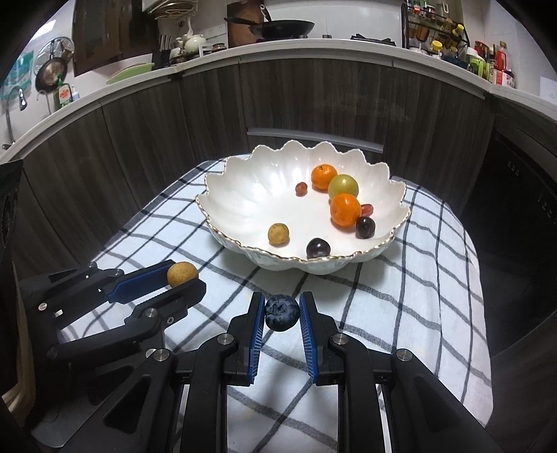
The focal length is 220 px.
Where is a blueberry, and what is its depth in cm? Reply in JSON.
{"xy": [282, 312], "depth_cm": 11.2}
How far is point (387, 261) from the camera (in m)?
0.25
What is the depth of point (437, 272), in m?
0.23
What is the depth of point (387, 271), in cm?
24.0
